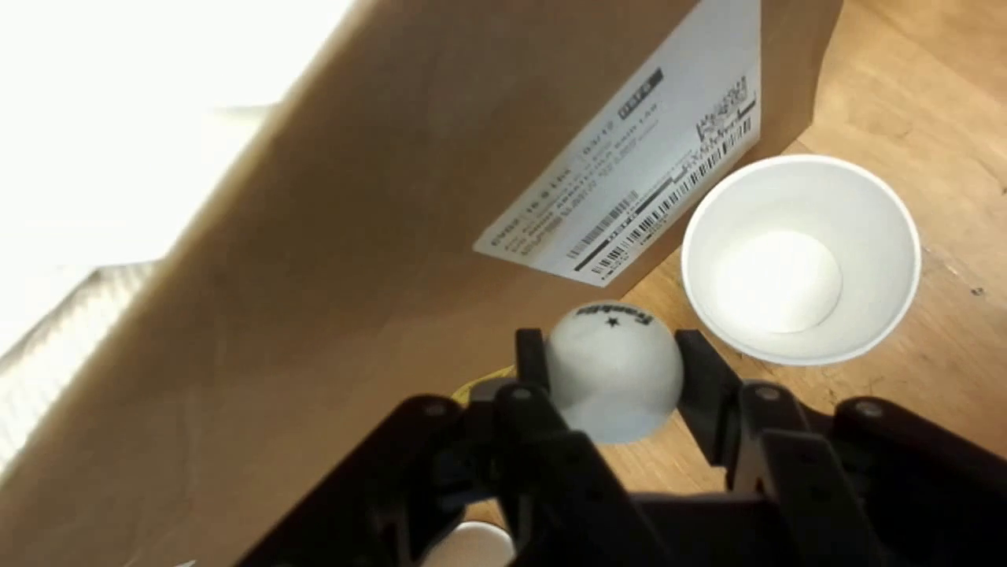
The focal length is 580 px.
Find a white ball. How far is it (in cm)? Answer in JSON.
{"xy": [614, 357], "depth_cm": 15.4}
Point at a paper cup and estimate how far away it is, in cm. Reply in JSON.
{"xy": [802, 262], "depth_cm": 31.1}
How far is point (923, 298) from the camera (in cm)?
30.9
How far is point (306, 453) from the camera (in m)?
0.198
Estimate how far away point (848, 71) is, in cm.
33.2
